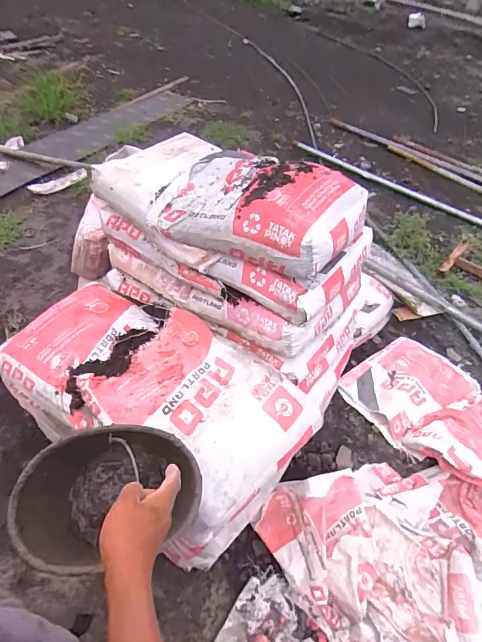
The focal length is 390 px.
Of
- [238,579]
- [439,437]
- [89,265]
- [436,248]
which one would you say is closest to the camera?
[238,579]

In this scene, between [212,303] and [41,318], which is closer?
[212,303]

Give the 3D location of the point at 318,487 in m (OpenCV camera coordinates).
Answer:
(0.235, 0.499, 1.175)

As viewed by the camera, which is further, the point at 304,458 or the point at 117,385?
the point at 304,458

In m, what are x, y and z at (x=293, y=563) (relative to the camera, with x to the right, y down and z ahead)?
(0.152, 0.694, 1.127)

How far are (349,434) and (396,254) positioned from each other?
1126 millimetres

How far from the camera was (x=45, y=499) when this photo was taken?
653 mm

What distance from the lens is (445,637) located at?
0.98 m

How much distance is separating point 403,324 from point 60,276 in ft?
5.13

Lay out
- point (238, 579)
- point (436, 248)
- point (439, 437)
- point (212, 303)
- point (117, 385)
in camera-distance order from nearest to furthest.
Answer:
point (117, 385) < point (212, 303) < point (238, 579) < point (439, 437) < point (436, 248)

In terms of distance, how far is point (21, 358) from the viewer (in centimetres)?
106.1

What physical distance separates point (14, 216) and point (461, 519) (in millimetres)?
2340

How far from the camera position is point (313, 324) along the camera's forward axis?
0.94 metres

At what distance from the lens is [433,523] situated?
116.9 cm

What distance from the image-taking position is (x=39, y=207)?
2118mm

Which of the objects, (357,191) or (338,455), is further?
(338,455)

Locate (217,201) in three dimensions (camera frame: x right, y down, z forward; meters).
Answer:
(-0.053, -0.279, 0.918)

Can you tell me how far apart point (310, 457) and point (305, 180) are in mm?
912

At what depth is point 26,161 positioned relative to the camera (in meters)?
2.37

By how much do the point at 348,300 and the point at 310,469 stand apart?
616 mm

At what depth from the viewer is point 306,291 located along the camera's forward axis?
2.904 ft

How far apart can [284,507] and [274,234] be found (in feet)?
2.81

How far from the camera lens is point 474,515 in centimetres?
116.0
